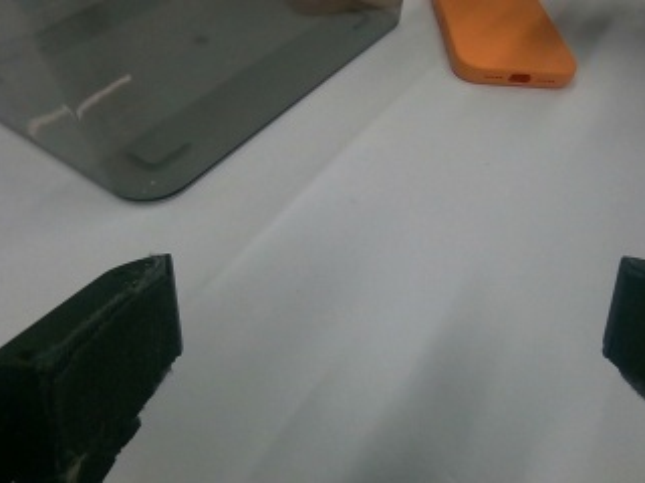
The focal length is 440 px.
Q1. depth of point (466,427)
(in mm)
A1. Depth: 141 millimeters.

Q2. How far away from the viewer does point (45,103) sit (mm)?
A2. The depth is 231 millimeters.

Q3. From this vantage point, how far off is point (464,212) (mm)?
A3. The camera is 196 millimeters from point (464,212).

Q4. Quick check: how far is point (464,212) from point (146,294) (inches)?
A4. About 6.1 inches.

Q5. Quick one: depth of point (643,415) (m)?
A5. Somewhere near 0.143 meters.

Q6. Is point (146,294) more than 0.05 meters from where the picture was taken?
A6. Yep

